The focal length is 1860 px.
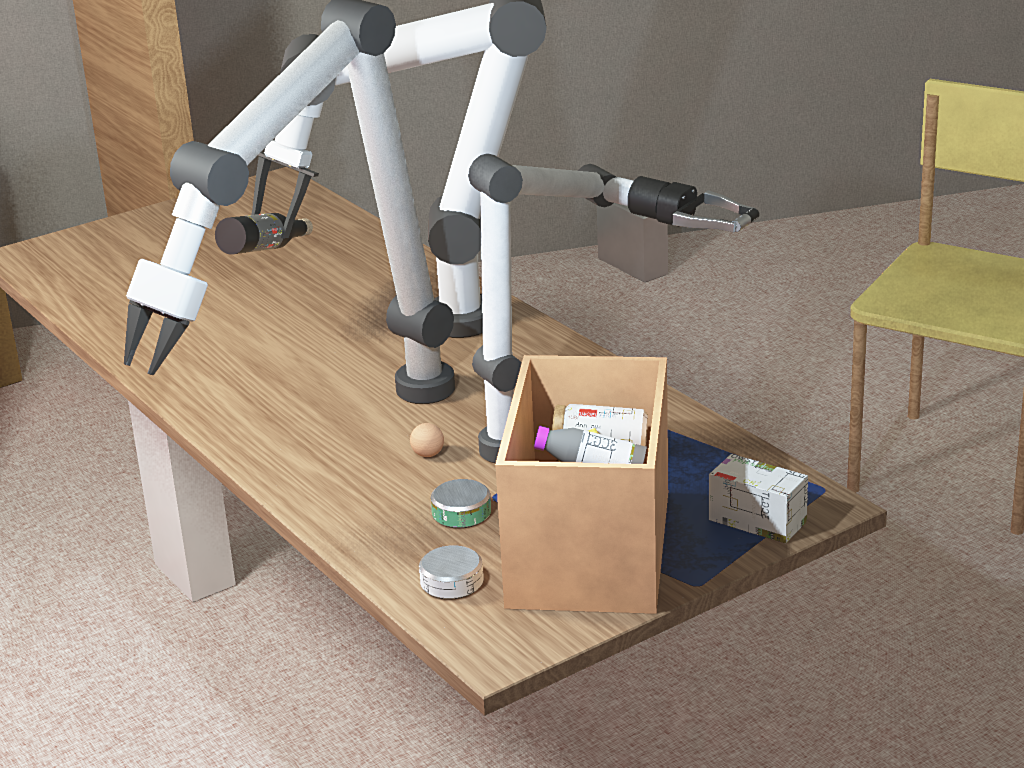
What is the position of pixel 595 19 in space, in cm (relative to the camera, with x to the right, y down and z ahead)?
(23.3, -101.6, 519.2)

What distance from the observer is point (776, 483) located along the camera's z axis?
8.369 feet

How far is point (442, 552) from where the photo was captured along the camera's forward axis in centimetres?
251.6

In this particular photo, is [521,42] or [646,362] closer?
[646,362]

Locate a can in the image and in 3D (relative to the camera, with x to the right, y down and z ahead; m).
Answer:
[461, 503], at (-0.071, 0.168, 2.624)

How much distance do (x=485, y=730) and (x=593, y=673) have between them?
0.880 feet

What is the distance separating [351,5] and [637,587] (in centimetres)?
91.3

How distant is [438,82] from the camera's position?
5.168 metres

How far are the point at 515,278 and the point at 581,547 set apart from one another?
298.6cm

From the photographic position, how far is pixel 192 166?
249.6cm

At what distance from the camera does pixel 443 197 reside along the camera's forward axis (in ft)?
10.145

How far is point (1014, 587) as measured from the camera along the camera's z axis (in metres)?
3.876

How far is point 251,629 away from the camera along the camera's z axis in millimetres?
3874

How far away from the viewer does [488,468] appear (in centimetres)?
277.4

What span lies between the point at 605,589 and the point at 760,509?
27.6 cm

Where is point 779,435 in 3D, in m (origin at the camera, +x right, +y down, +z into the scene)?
(0.642, 0.124, 4.475)

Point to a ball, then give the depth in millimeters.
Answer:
(427, 440), 2781 millimeters

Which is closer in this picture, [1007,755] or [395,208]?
[395,208]

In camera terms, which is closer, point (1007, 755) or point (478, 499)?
point (478, 499)
